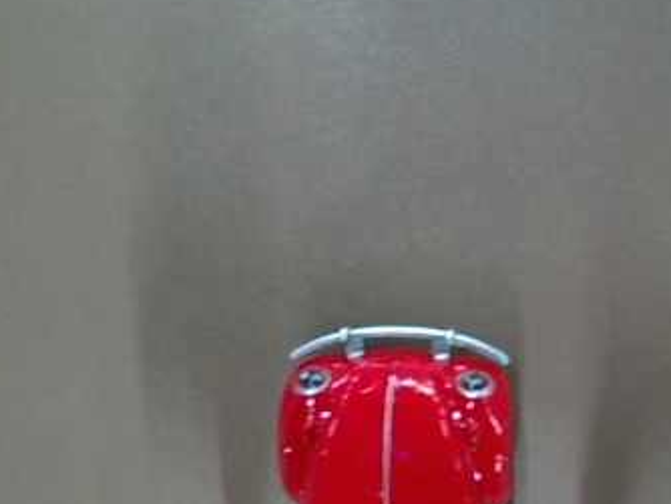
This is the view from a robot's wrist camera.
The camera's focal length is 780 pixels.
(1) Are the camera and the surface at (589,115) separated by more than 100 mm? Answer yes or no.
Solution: Yes.
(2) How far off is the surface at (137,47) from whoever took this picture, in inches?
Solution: 6.4 in.
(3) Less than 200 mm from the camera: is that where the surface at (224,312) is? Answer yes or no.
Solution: Yes.
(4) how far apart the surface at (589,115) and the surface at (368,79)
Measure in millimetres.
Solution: 43 mm.
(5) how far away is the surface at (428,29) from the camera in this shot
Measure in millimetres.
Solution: 151 mm.
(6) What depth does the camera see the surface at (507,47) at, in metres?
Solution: 0.149 m.
